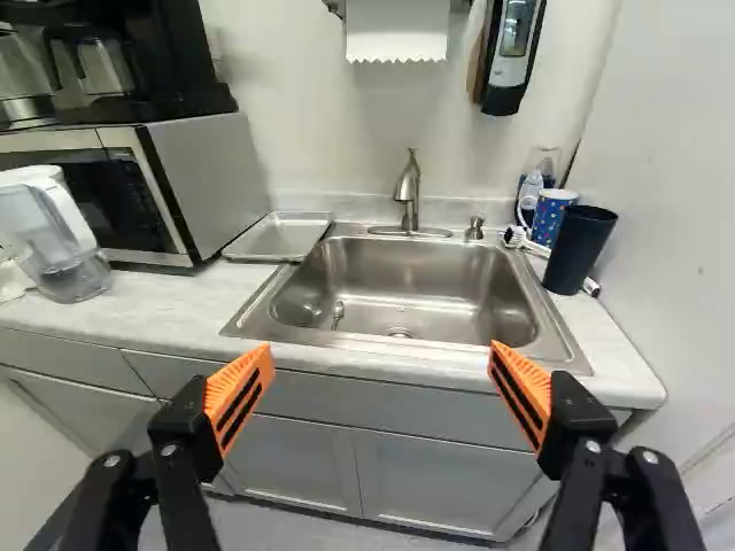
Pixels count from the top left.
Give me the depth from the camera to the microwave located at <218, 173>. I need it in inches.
Around 26.8 inches
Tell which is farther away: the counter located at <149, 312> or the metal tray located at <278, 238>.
The metal tray
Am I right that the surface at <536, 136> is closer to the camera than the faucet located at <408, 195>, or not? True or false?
False
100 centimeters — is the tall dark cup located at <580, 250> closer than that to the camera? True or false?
True
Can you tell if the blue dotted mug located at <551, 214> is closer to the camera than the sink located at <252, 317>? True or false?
False
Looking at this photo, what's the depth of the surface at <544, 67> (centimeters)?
Around 65.3 centimeters
